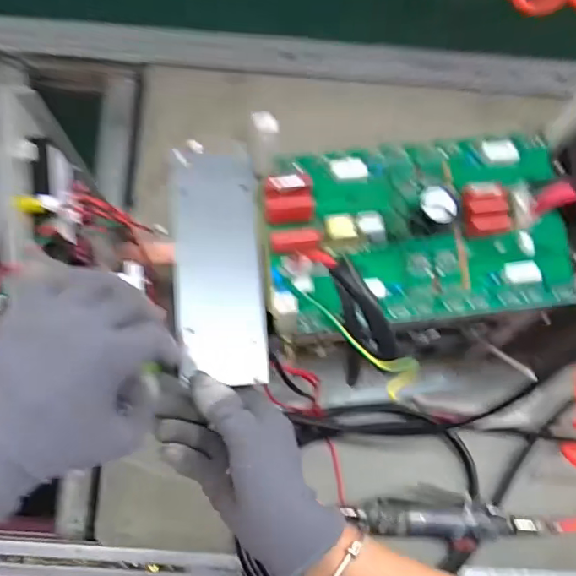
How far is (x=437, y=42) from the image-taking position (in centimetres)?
101.6

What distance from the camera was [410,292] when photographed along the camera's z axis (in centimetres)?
37.9

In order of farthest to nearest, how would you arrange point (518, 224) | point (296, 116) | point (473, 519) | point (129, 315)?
point (296, 116)
point (473, 519)
point (518, 224)
point (129, 315)

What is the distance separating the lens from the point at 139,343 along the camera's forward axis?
30.0 centimetres

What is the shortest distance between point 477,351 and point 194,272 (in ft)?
1.167

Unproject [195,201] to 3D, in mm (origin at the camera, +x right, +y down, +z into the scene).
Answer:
(-69, -59, 414)

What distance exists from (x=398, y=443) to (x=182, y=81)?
1.732 feet

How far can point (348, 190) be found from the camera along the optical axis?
410 mm

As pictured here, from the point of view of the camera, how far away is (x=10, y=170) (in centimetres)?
35.8

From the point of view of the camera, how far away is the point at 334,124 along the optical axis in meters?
0.676

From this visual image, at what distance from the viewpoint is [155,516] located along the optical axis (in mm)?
579

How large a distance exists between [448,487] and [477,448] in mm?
56

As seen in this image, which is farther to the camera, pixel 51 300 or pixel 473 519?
pixel 473 519

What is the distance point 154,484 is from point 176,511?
4.1 centimetres

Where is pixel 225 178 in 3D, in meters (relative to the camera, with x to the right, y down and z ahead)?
(-0.046, -0.077, 0.422)

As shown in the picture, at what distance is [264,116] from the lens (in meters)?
0.363

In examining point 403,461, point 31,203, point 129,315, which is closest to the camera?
point 129,315

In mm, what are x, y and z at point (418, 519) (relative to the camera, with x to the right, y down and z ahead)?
(140, 249, 525)

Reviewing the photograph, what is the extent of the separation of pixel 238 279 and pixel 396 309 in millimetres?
116

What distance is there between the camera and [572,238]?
1.309 feet

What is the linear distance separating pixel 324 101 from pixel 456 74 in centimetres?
19.8

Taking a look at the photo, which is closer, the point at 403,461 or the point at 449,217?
the point at 449,217

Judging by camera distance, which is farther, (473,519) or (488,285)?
(473,519)
